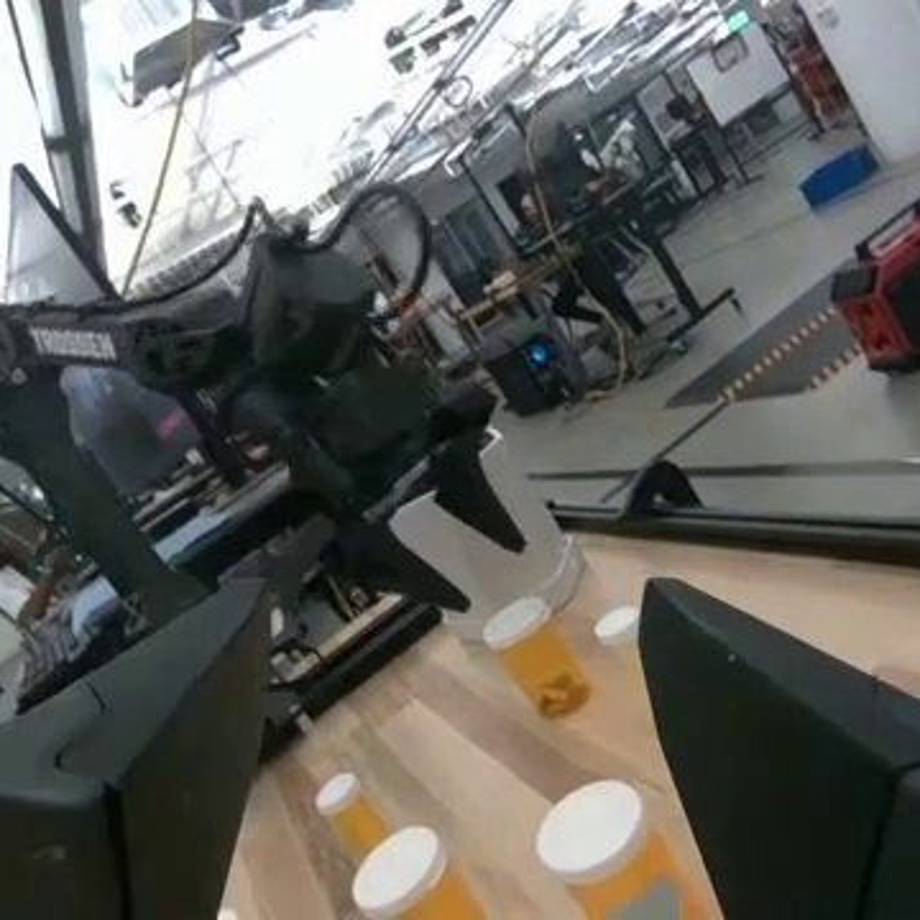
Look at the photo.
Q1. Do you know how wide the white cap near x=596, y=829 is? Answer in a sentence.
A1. It measures about 44 mm.

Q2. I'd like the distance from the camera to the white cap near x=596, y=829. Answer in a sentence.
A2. It's 311 mm away.

